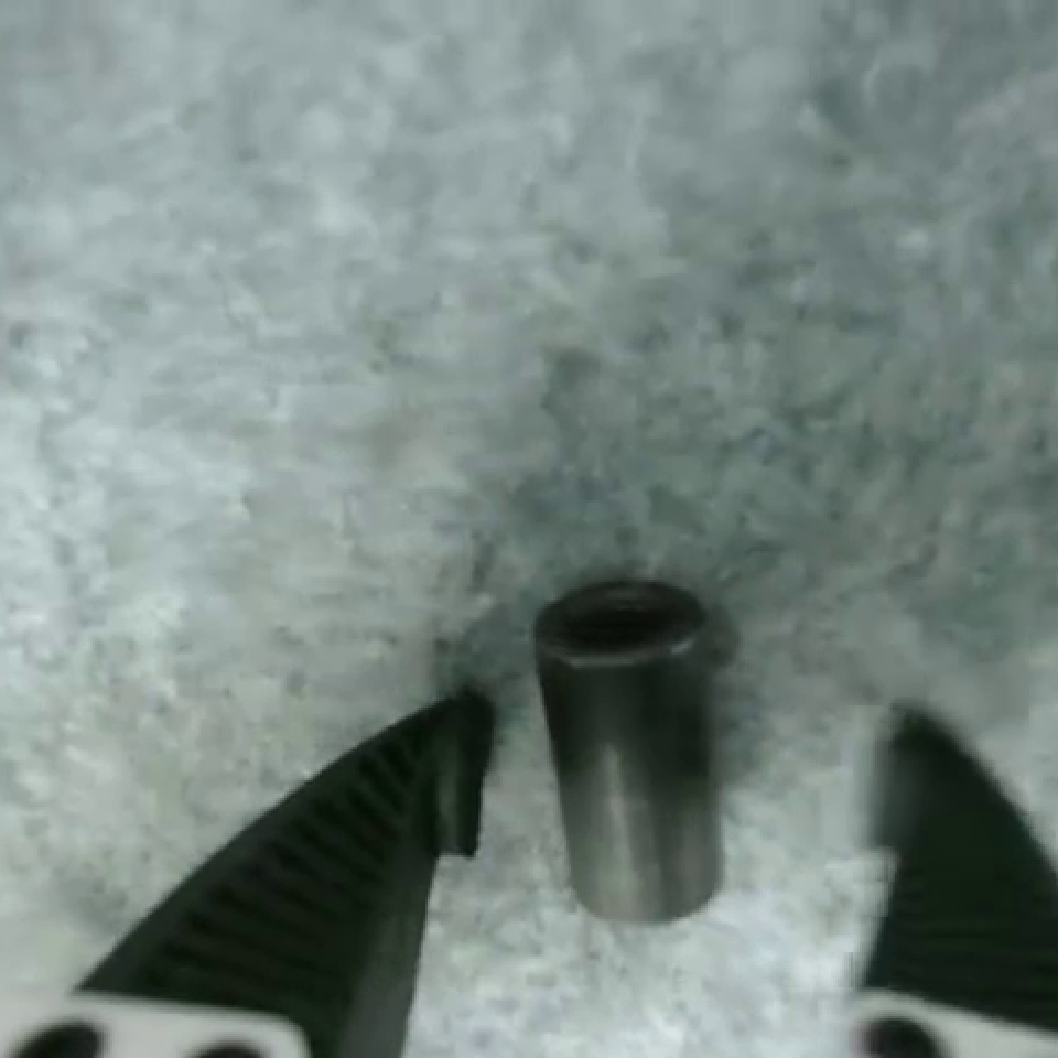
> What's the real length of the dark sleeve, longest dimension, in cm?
I make the dark sleeve about 3.7 cm.
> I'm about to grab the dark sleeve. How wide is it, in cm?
I'd put it at 1.6 cm.
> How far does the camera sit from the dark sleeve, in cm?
Estimated at 9.5 cm.
